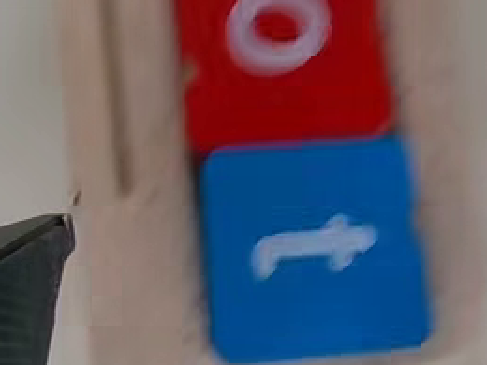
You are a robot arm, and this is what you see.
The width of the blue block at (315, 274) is 3.0 cm.
